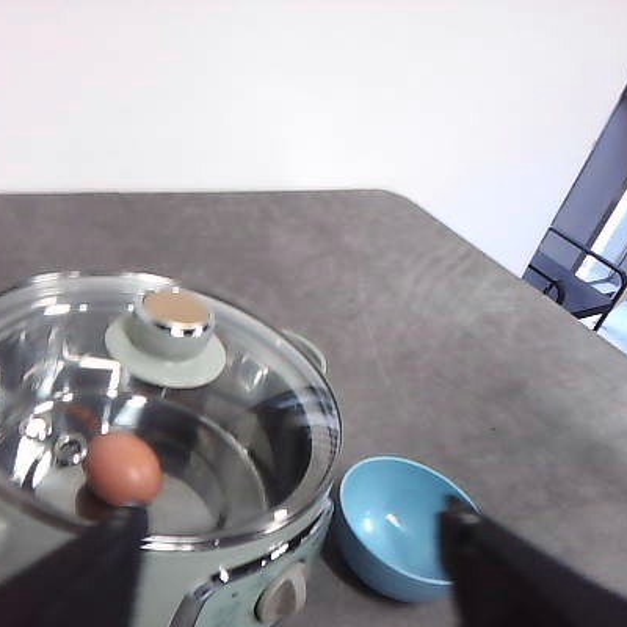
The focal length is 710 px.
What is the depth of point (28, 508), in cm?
33.4
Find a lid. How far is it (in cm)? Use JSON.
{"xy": [174, 333], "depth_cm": 39.2}
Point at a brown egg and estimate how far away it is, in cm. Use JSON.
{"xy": [123, 467], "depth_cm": 46.8}
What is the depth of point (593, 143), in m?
1.714
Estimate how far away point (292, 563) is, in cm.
39.8
